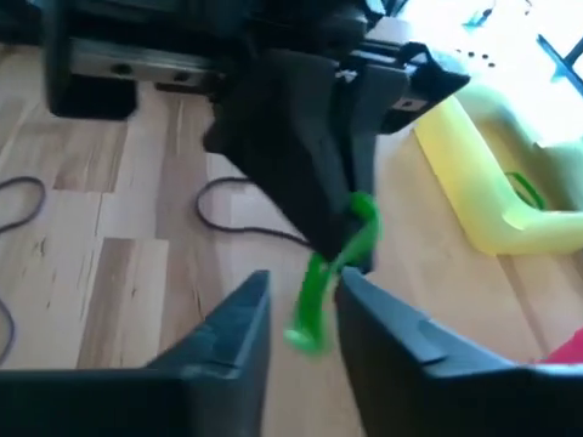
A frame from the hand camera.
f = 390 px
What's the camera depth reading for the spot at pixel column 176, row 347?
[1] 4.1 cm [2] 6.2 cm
2
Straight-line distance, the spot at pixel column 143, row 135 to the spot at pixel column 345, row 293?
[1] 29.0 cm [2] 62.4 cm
1
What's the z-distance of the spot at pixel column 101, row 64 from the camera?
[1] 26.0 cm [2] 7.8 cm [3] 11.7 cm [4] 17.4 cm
3
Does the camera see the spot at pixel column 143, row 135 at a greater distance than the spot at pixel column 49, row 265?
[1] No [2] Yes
2
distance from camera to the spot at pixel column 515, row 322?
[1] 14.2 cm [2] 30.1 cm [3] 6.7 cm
2
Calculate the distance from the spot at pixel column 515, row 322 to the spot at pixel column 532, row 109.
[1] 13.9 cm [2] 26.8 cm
2
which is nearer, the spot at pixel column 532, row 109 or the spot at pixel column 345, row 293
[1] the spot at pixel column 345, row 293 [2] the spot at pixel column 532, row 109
1
